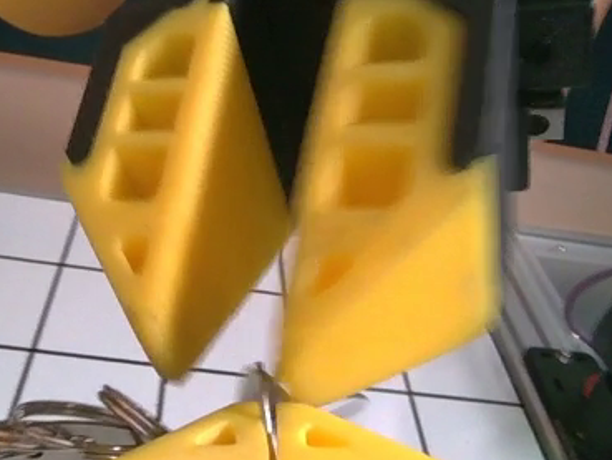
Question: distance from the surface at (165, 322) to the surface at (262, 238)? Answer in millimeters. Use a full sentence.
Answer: The Euclidean distance from the surface at (165, 322) to the surface at (262, 238) measures 46 millimetres.

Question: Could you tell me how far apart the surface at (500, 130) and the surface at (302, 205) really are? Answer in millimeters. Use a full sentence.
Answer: The 3D distance between the surface at (500, 130) and the surface at (302, 205) comes to 29 millimetres.

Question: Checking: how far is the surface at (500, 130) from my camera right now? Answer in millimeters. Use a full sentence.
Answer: In this image, the depth of the surface at (500, 130) is roughly 92 millimetres.

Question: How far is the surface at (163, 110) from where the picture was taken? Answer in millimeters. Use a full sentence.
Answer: Along the camera's viewing axis, the surface at (163, 110) is 115 millimetres out.

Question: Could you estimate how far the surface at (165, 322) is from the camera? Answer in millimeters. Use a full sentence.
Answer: From where the picture was taken, the surface at (165, 322) is about 96 millimetres away.

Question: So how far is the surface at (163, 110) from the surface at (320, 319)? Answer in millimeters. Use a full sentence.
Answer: As the crow flies, the surface at (163, 110) to the surface at (320, 319) is 51 millimetres.

